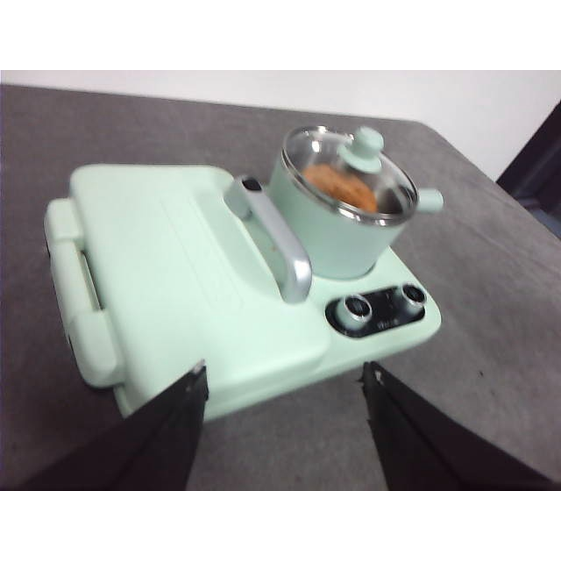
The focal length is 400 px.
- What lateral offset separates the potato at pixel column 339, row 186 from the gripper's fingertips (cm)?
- Measured left/right from the fingertips, the potato at pixel column 339, row 186 sits 5.3 cm right.
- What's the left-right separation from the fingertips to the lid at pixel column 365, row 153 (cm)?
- The left-right offset of the lid at pixel column 365, row 153 with respect to the end effector is 7.6 cm right.
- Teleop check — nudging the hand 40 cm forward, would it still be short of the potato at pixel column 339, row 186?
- nope
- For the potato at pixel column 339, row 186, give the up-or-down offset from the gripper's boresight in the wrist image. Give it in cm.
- On the wrist cam picture, the potato at pixel column 339, row 186 is away from where the fingers aim, vertically, by 1.8 cm up.
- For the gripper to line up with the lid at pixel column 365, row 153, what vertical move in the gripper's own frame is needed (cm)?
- The TCP, moving up or down in the tool frame to center on the lid at pixel column 365, row 153, needs to go 5.1 cm up.
